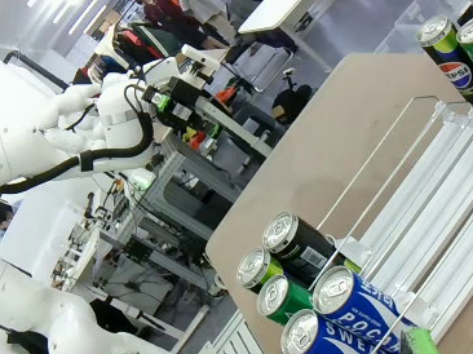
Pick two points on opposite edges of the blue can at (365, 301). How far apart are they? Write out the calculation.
Physical size ≈ 5.1 cm
Opposite edges: (349, 331), (374, 286)
Size in the image = sqrt((374 - 349)^2 + (331 - 286)^2) = 51 px
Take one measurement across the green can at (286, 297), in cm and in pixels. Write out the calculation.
Physical size ≈ 4.9 cm
Opposite edges: (273, 321), (295, 283)
Size in the image = sqrt((295 - 273)^2 + (321 - 283)^2) = 44 px
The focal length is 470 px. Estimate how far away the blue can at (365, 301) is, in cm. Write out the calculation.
Depth = focal length * physical size / size in the image = 470 * 5.1 / 51 = 47.0 cm
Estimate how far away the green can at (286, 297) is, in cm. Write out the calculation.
Depth = focal length * physical size / size in the image = 470 * 4.9 / 44 = 52.3 cm
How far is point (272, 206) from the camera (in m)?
0.963
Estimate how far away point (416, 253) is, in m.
0.585
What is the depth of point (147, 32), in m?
3.671
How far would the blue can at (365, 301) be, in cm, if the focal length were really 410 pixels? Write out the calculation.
Depth = focal length * physical size / size in the image = 410 * 5.1 / 51 = 41.0 cm
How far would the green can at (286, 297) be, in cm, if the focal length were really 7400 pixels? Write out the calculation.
Depth = focal length * physical size / size in the image = 7400 * 4.9 / 44 = 824.1 cm
